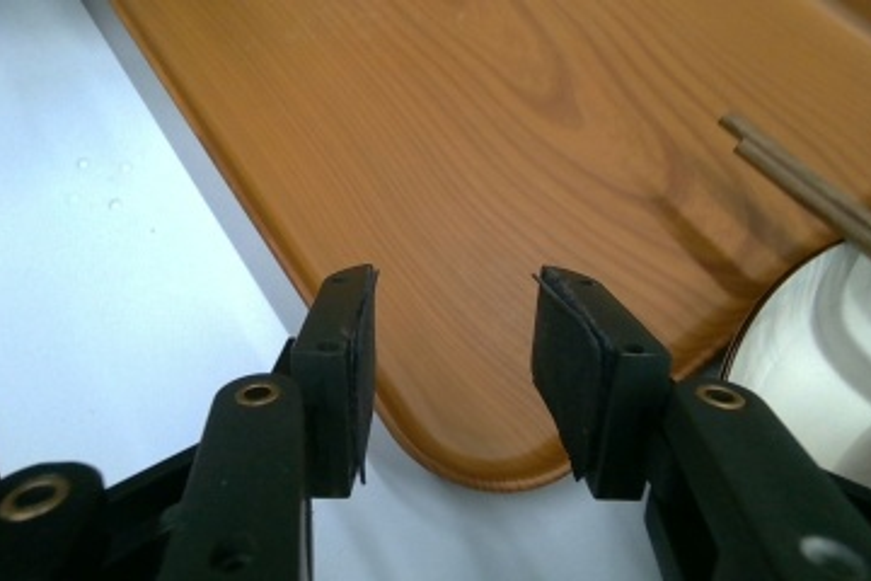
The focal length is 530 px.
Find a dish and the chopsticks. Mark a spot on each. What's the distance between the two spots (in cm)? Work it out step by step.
Dish: at (843, 340), depth ≈ 15.3 cm
Chopsticks: at (831, 199), depth ≈ 14.3 cm
Gap across the image ≈ 4.1 cm
Depth gap = 15.3 − 14.3 = 1.0 cm
Straight-line distance = √(gap across the image² + depth gap²) = √(4.1² + 1.0²) = 4.2 cm
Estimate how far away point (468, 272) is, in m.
0.166
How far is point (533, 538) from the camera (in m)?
0.137
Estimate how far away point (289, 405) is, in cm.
6.8
